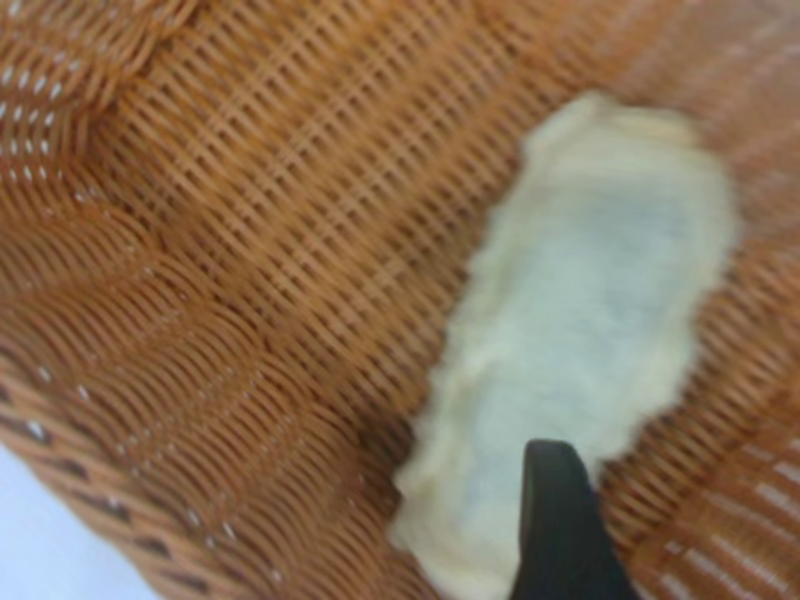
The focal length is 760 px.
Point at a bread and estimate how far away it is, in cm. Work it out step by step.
Location: (588, 301)
Opposite edges: (451, 316), (680, 396)
Size in the image = √((680 - 451)² + (396 - 316)²) = 243 px
Actual size ≈ 6.4 cm
Depth = focal length × actual size / size in the image = 760 × 6.4 / 243 = 20.0 cm
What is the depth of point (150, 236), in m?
0.244
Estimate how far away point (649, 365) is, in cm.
19.9
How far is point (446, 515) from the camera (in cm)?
20.9
